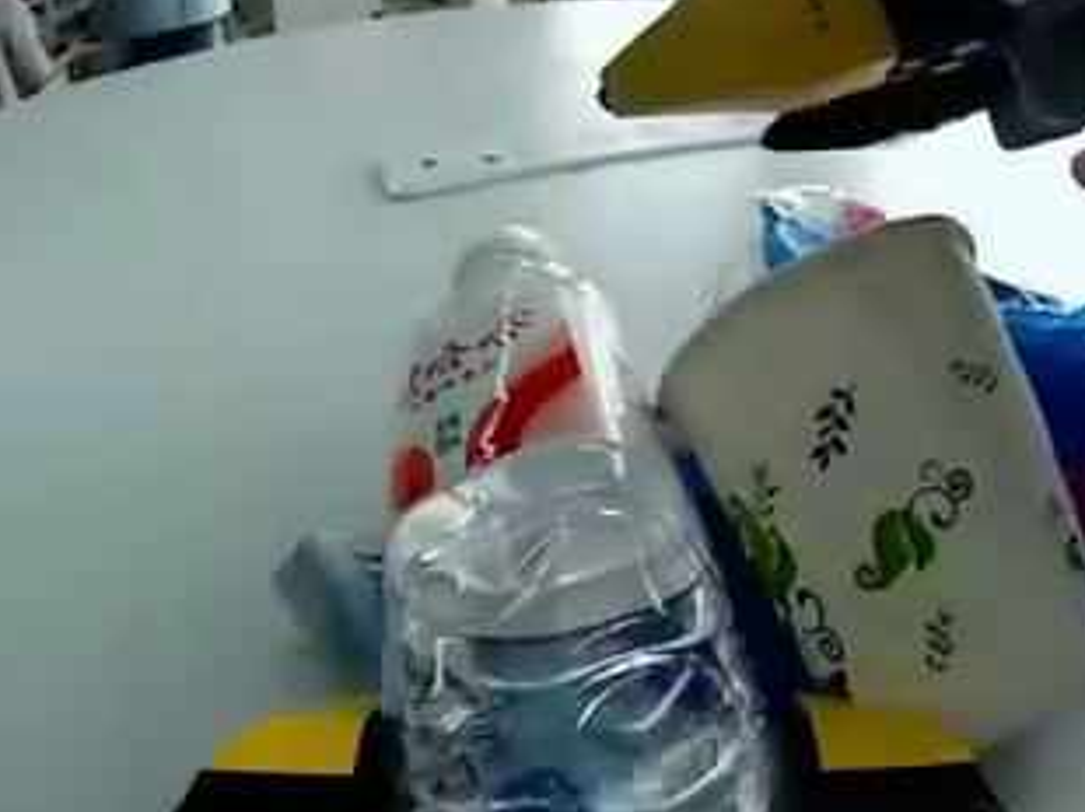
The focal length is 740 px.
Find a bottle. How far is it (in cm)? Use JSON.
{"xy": [575, 705], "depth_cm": 10.3}
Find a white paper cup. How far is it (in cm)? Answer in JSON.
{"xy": [855, 411], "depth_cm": 10.6}
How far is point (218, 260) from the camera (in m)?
0.298
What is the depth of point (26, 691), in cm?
13.3
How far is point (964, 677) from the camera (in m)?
0.095
